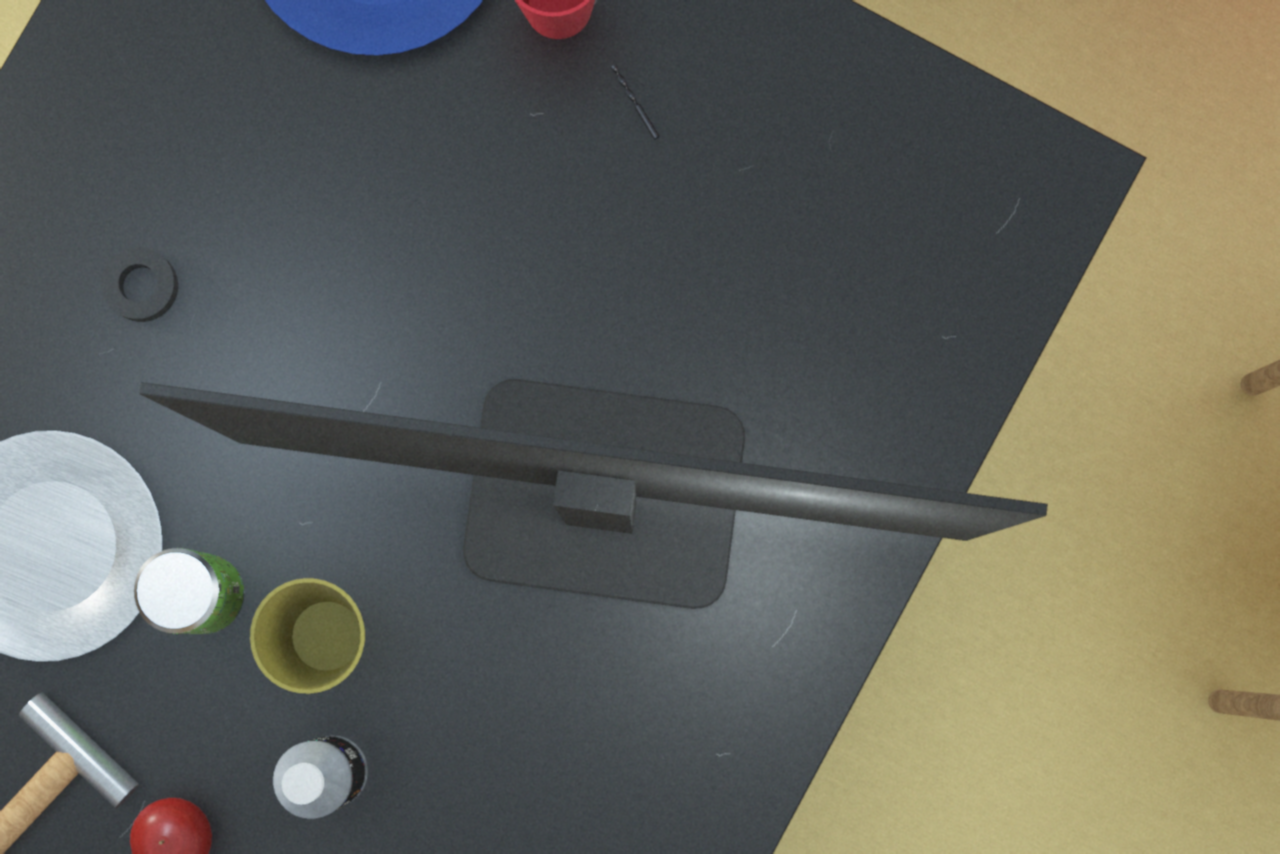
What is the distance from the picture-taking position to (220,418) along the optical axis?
1.55 m

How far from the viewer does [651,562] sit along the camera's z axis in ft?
6.09

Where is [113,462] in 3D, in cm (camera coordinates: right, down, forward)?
(-43.6, 2.9, 186.1)

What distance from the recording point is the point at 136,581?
68.80 inches

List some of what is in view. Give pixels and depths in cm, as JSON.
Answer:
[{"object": "hammer", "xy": [61, 769], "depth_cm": 182.7}, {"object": "can", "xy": [188, 592], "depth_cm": 174.4}]

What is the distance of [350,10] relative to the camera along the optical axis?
1.91 metres

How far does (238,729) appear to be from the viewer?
1855 millimetres

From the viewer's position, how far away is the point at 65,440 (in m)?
1.86

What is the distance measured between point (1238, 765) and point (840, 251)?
1078 mm

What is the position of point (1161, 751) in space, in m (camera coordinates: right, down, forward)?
(0.615, 0.383, 2.651)

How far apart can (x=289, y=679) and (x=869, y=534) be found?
490 mm

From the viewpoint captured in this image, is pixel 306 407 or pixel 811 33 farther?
pixel 811 33

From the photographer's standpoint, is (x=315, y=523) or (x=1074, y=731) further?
(x=1074, y=731)

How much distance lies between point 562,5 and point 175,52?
331 mm

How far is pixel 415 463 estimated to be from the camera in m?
1.75

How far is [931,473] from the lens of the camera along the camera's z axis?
1.87 m

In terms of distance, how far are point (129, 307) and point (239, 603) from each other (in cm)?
26.4

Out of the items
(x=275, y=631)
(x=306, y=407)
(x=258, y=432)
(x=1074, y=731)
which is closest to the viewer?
(x=306, y=407)
